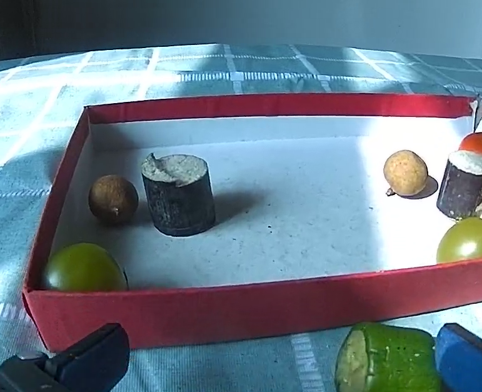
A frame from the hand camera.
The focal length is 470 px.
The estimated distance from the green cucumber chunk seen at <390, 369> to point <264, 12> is 41.8 in.
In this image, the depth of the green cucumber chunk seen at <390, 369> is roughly 5.5 in.
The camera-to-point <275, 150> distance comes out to 12.6 in.
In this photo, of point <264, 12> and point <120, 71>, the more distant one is point <264, 12>.
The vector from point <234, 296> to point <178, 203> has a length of 3.1 in.
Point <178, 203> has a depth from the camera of 8.9 in.
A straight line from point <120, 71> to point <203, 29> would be 27.1 in long.
